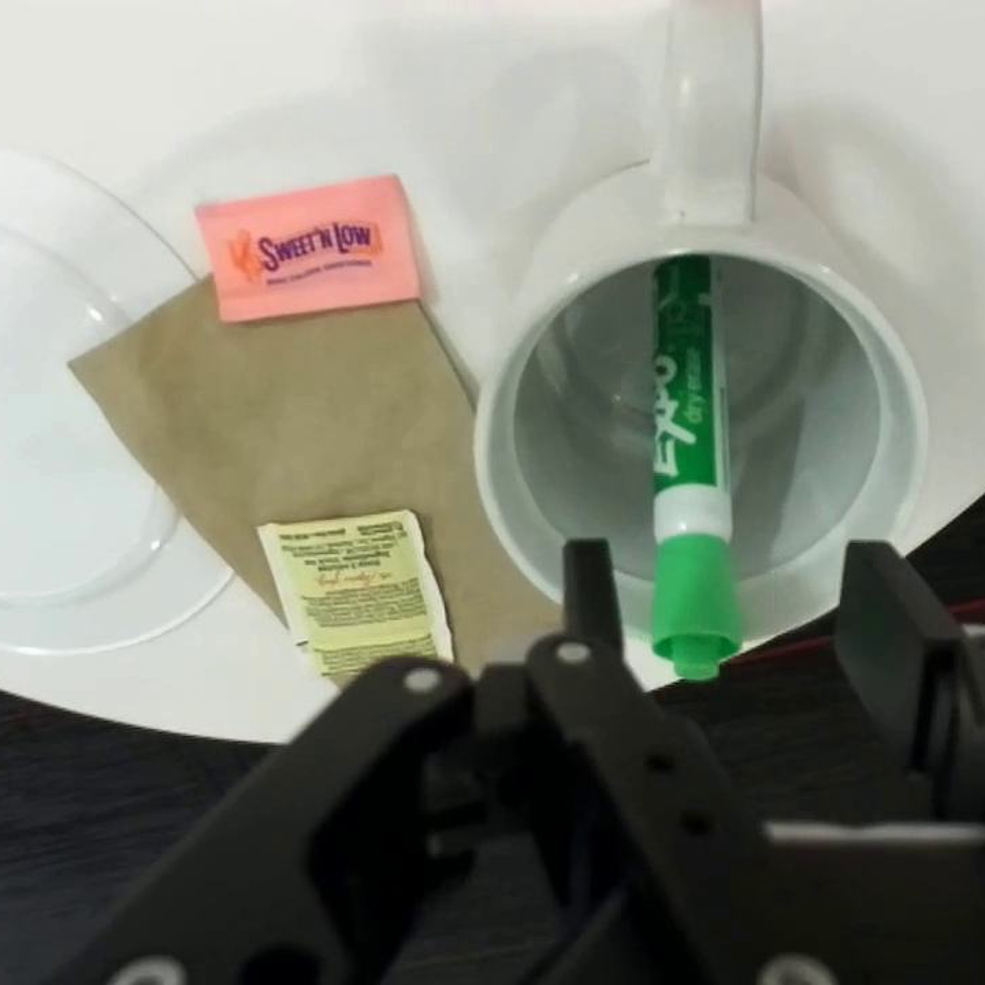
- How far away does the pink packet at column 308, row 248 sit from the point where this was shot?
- It's roughly 292 millimeters from the lens.
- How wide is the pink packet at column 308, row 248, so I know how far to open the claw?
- That'd be about 35 millimeters.
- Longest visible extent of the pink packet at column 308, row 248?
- Probably 61 millimeters.
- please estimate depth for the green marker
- It's about 219 millimeters away.
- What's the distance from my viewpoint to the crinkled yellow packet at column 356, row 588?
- 346 millimeters, roughly.
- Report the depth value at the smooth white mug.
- Around 261 millimeters.
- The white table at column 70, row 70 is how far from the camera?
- That's 275 millimeters.
